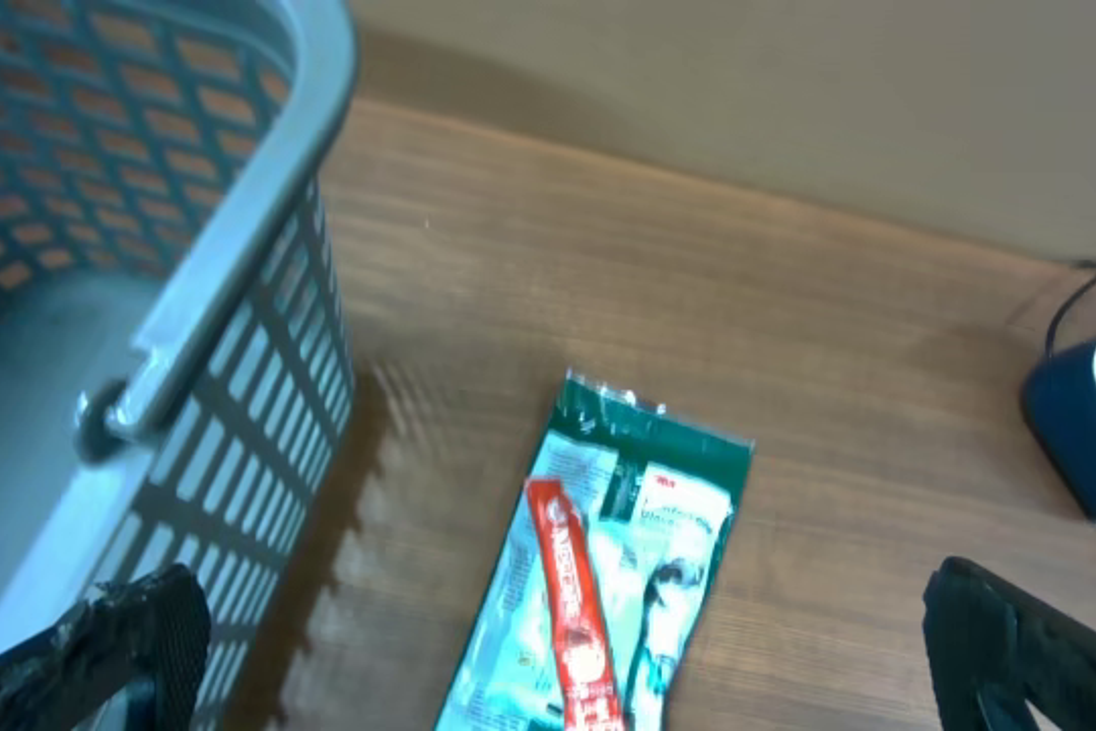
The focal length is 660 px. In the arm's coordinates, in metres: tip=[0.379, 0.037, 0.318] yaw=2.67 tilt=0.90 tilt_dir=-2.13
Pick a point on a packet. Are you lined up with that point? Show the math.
Packet: at (650, 474)
Going straight down, the gripper lands at: (524, 656)
Offset right in the image ≈ 0.078 m
Offset up in the image ≈ 0.112 m
Image right, in the arm's axes = (cos(yaw), sin(yaw)) = (cos(2.67), sin(2.67)) = (-0.891, 0.454)
Image up, in the arm's axes = (-sin(yaw), cos(yaw)) = (-0.454, -0.891)
Move = offset right × image right + offset up × image up = 0.078 × (-0.891, 0.454) + 0.112 × (-0.454, -0.891) = (-0.120, -0.064) m
Goal = tip + move = (0.379, 0.037) + (-0.120, -0.064) = (0.259, -0.027) m
Length of the move = √((-0.120)² + (-0.064)²) = 0.136 m
Lined up (within 0.02 m)? 0.136 ≥ 0.02, so no
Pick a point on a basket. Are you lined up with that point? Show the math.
Basket: at (145, 376)
Going straight down, the gripper lands at: (524, 656)
Offset right in the image ≈ -0.097 m
Offset up in the image ≈ 0.052 m
Image right, in the arm's axes = (cos(yaw), sin(yaw)) = (cos(2.67), sin(2.67)) = (-0.891, 0.454)
Image up, in the arm's axes = (-sin(yaw), cos(yaw)) = (-0.454, -0.891)
Move = offset right × image right + offset up × image up = -0.097 × (-0.891, 0.454) + 0.052 × (-0.454, -0.891) = (0.063, -0.090) m
Goal = tip + move = (0.379, 0.037) + (0.063, -0.090) = (0.442, -0.053) m
Length of the move = √(0.063² + (-0.090)²) = 0.110 m
Lined up (within 0.02 m)? 0.110 ≥ 0.02, so no
